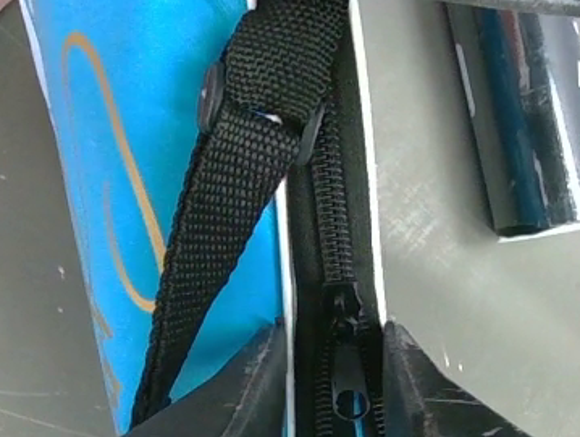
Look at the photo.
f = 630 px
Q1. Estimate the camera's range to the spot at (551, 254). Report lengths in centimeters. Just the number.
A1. 39.8

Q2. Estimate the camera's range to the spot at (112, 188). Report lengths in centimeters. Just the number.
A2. 14.8

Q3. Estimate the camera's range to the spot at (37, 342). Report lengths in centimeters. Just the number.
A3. 31.8

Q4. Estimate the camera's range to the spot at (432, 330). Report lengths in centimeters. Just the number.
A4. 37.2

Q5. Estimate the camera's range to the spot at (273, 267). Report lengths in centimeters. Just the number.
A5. 13.3

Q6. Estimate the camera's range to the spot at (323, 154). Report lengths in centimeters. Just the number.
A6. 13.2

